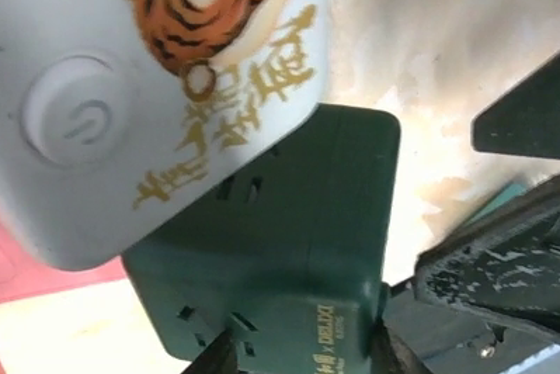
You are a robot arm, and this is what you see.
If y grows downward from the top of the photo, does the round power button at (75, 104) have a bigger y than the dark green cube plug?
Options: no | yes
no
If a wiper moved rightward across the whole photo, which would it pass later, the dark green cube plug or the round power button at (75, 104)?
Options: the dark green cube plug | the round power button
the dark green cube plug
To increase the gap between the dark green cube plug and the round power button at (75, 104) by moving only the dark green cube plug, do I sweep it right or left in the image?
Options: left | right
right
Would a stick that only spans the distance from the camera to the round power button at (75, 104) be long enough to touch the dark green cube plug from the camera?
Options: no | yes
no
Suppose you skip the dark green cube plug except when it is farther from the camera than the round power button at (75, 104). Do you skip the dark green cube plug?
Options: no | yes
no
